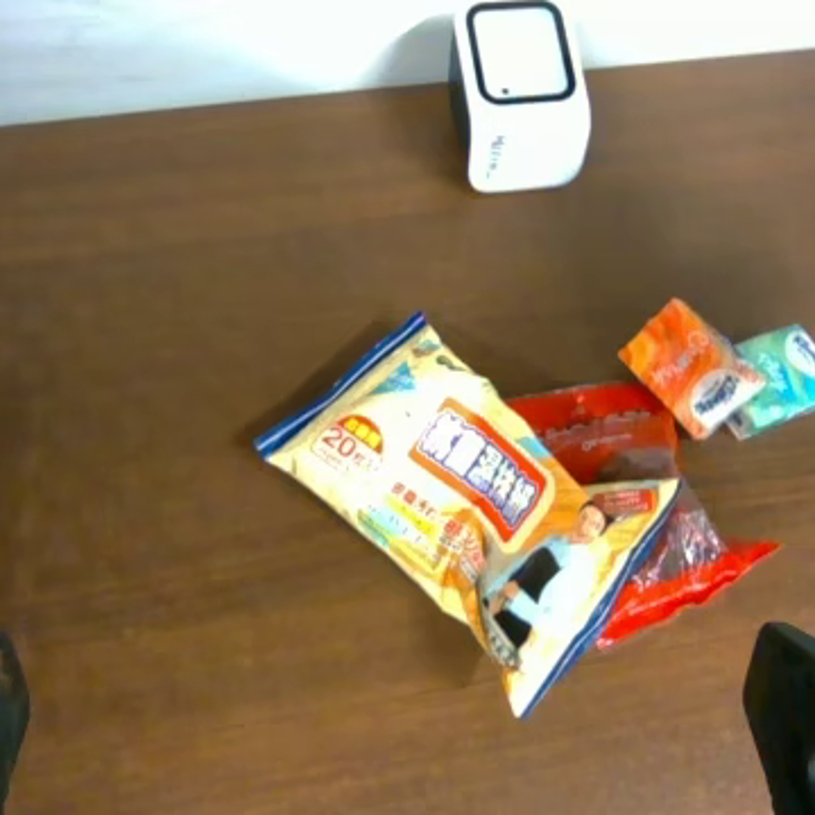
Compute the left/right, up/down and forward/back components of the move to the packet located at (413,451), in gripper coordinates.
Right: 1.2 cm, down: 12.8 cm, forward: 28.4 cm
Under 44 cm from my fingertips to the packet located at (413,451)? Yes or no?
Yes
